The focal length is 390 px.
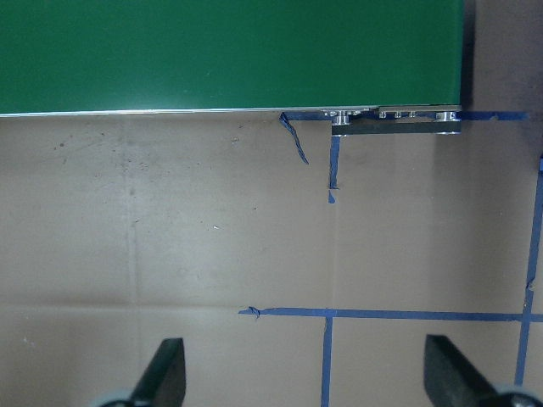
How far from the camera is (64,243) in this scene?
1.636 feet

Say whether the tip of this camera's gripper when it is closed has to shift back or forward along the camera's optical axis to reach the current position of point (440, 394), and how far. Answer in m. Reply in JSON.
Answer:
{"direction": "back", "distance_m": 0.029}

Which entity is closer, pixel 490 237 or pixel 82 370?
pixel 490 237

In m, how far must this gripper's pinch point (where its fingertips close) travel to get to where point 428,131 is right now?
0.30

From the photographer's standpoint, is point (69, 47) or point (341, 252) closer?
point (69, 47)

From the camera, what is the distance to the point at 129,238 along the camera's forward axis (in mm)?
493

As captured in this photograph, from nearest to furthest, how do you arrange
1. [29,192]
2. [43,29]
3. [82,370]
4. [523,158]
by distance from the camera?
[43,29]
[523,158]
[29,192]
[82,370]

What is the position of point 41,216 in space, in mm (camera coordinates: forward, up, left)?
(495, -16, 292)

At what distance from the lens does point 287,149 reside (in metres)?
0.47

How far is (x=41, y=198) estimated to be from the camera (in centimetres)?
49.2

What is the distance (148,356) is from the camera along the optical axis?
514mm

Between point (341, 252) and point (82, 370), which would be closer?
point (341, 252)

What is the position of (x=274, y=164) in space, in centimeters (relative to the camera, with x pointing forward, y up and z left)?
(46.9, 4.6, -0.1)

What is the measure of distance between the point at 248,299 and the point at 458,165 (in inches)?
11.76

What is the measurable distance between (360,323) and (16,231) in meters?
0.45

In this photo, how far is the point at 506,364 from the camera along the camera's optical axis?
0.49 meters

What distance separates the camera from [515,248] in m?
0.47

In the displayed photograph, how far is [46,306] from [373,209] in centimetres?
43.6

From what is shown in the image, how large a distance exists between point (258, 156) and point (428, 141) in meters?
0.20

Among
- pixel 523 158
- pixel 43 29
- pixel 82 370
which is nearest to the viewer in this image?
pixel 43 29

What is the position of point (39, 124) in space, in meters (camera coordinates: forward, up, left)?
(0.478, 0.097, 0.284)

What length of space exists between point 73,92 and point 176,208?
0.551 feet

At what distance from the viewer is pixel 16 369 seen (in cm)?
52.8

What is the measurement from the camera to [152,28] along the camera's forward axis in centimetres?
38.8

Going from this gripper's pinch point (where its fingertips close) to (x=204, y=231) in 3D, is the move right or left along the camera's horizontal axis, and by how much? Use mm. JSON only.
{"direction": "left", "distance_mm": 97}

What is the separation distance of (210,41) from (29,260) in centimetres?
36.2

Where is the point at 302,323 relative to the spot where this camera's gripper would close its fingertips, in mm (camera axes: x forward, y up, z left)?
(335, -93, -25)
